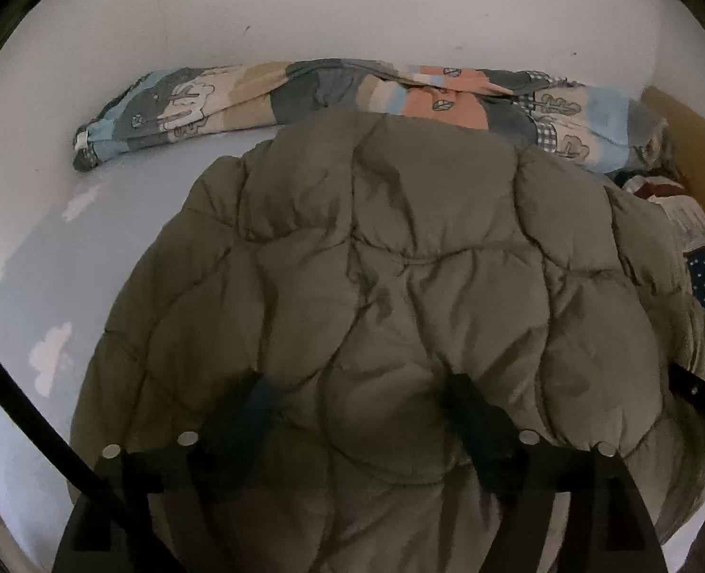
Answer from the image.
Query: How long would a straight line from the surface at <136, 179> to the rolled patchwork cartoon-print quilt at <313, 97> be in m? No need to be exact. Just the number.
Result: 0.40
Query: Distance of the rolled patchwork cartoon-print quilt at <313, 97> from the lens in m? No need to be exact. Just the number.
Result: 0.52
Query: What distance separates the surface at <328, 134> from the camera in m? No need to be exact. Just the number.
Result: 0.16
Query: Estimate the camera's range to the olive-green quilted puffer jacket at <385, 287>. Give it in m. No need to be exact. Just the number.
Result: 0.13
